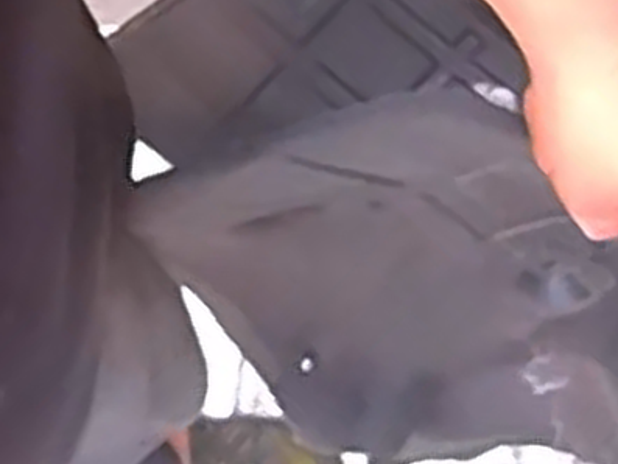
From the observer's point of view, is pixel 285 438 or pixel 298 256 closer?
pixel 298 256

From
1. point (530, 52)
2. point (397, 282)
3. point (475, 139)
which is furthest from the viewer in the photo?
point (397, 282)

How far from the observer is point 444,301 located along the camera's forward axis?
0.908m

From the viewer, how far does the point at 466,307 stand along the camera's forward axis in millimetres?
921

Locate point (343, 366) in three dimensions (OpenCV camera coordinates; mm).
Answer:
(26, 99, 919)

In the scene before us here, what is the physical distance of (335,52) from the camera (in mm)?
1446

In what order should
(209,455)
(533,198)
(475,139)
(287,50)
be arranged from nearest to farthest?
1. (475,139)
2. (533,198)
3. (209,455)
4. (287,50)

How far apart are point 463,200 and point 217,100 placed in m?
0.720

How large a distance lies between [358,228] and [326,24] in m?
0.712

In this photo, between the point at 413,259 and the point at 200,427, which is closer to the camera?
the point at 413,259

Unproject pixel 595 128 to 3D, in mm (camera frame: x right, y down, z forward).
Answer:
(117, -42, 494)

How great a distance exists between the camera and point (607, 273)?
88.3 centimetres

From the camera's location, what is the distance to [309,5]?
1448 millimetres

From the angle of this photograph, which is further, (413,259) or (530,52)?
(413,259)

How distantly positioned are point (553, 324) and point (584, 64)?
51.8 cm

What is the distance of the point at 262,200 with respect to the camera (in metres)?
0.663

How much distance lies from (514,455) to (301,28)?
546 millimetres

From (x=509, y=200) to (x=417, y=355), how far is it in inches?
8.19

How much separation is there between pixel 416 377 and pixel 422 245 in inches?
6.64

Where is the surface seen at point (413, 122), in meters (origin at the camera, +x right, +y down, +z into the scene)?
(0.051, -0.054, 0.604)

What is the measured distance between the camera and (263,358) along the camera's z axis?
34.06 inches

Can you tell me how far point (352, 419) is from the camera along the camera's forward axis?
952 millimetres

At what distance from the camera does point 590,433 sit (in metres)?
1.045
